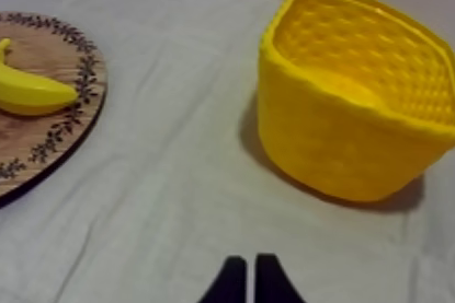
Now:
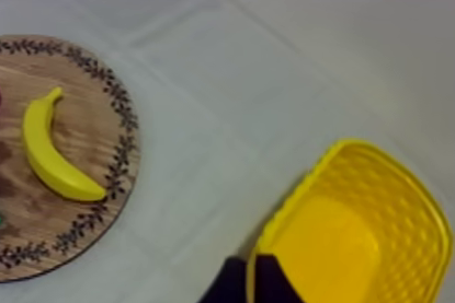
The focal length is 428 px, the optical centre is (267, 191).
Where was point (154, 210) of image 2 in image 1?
[134, 108]
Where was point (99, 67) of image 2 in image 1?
[42, 19]
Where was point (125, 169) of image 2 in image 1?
[92, 78]
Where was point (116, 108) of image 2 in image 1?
[69, 41]
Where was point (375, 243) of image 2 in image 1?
[375, 97]
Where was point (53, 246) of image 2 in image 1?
[29, 159]
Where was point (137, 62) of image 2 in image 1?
[79, 13]
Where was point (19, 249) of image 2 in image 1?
out of view
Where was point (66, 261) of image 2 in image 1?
[47, 169]
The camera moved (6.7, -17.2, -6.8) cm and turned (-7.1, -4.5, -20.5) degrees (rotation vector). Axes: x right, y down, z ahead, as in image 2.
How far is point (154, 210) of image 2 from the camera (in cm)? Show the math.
Same point in image 1: (134, 108)
Lens distortion: too large to triangulate
Depth ≈ 43.0 cm
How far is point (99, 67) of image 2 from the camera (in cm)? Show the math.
Same point in image 1: (42, 19)
Lens distortion: too large to triangulate
Depth ≈ 46.3 cm
